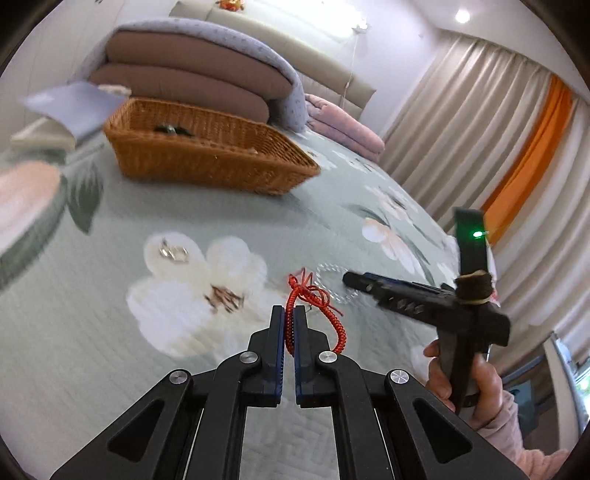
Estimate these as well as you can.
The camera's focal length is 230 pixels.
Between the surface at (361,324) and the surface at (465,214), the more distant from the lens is the surface at (361,324).
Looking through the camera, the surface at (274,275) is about 8.3 in away.
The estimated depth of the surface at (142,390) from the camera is 3.6 in.
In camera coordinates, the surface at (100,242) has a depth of 5.3 in.
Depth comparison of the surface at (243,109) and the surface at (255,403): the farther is the surface at (243,109).
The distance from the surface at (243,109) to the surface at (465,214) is 26.6 in.
